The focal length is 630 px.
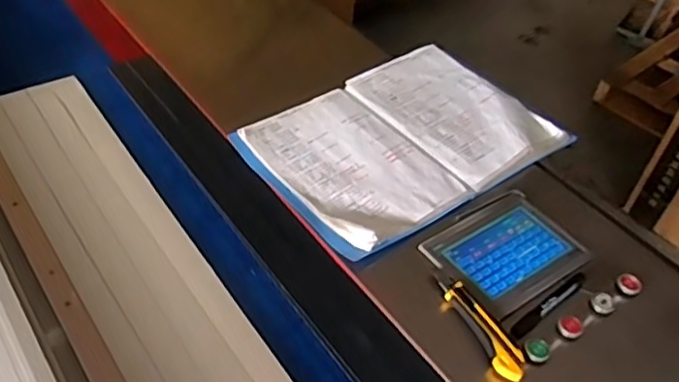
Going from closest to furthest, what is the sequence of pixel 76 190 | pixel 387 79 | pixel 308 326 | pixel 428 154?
pixel 308 326, pixel 76 190, pixel 428 154, pixel 387 79

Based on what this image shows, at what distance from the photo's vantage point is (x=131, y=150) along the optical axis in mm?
945

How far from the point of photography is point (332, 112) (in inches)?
40.59

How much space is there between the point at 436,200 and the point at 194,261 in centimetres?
35.2

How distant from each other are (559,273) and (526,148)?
0.220m

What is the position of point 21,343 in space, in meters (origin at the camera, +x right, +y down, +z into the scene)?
(-0.305, 0.147, 0.591)

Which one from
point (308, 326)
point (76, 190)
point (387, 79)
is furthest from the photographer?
point (387, 79)

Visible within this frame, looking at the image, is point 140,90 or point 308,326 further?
point 140,90

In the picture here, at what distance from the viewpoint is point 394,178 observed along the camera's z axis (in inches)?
36.87

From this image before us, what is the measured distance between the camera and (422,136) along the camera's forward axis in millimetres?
1000

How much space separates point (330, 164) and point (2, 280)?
1.555 ft

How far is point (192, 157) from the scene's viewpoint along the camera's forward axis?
0.947 metres

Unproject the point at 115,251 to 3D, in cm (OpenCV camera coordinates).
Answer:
(-29.0, 7.9, 80.6)

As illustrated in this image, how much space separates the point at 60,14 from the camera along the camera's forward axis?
1202 millimetres

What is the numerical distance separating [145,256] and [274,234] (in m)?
0.171

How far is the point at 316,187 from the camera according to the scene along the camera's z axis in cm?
91.4

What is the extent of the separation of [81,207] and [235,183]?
215 millimetres

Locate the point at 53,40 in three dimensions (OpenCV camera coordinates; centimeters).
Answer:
(-52.6, -27.8, 114.2)

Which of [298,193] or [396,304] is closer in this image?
[396,304]

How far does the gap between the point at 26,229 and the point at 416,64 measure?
0.708m

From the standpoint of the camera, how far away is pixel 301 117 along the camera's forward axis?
1.016 m

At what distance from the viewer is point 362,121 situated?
1.018 metres

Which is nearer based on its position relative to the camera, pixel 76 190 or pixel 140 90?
pixel 76 190
